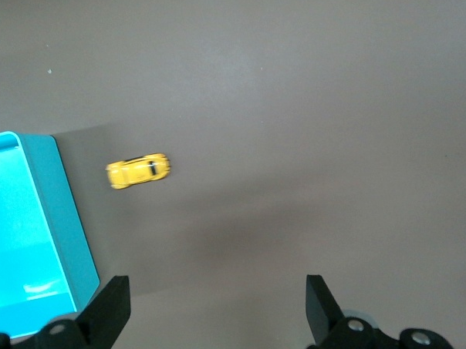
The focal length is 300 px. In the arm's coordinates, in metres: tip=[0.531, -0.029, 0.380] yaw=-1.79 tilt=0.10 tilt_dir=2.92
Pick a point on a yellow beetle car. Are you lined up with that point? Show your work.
Yellow beetle car: at (152, 167)
Where the gripper would land: (232, 162)
Offset right in the image ~ -0.144 m
Offset up in the image ~ -0.006 m
Image right, in the arm's axes = (cos(yaw), sin(yaw)) = (cos(-1.79), sin(-1.79)) = (-0.217, -0.976)
Image up, in the arm's axes = (-sin(yaw), cos(yaw)) = (0.976, -0.217)
Move = offset right * image right + offset up * image up = -0.144 * (-0.217, -0.976) + (-0.006) * (0.976, -0.217) = (0.025, 0.142) m
New position = tip + move = (0.531, -0.029) + (0.025, 0.142) = (0.556, 0.113) m
Length of the move = sqrt(0.025**2 + 0.142**2) = 0.144 m
Lined up (within 0.02 m)? 0.144 >= 0.02, so no
